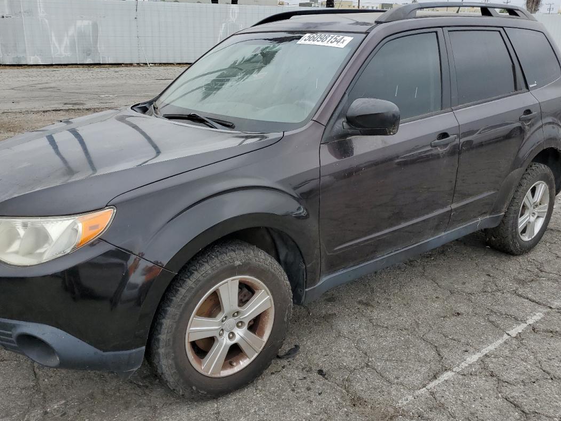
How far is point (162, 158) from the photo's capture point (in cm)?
245

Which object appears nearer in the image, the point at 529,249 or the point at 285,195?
the point at 285,195

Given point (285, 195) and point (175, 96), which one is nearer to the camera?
point (285, 195)

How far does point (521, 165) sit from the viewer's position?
13.0ft

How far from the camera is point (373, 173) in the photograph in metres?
2.97

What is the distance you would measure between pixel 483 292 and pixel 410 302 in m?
0.56

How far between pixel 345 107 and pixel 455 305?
62.3 inches

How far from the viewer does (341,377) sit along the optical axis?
283 cm

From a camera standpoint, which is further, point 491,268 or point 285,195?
point 491,268

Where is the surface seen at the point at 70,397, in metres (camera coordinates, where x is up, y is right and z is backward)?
(-0.90, -1.01, -2.60)

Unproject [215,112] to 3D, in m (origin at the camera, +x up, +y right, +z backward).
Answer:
(0.57, -0.38, -3.13)

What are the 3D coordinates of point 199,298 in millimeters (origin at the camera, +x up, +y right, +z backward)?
(-387, -355, -2381)

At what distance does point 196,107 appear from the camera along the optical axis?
129 inches

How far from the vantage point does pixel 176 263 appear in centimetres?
226

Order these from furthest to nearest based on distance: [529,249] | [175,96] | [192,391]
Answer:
[529,249]
[175,96]
[192,391]

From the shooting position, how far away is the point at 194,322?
2419 millimetres

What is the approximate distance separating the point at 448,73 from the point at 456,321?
1552mm

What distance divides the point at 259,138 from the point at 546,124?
8.22 feet

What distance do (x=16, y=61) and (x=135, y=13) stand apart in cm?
540

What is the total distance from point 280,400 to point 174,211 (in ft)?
3.54

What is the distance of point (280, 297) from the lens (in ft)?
8.88

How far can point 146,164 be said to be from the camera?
2.38 metres

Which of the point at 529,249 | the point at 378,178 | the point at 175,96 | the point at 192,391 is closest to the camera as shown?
the point at 192,391
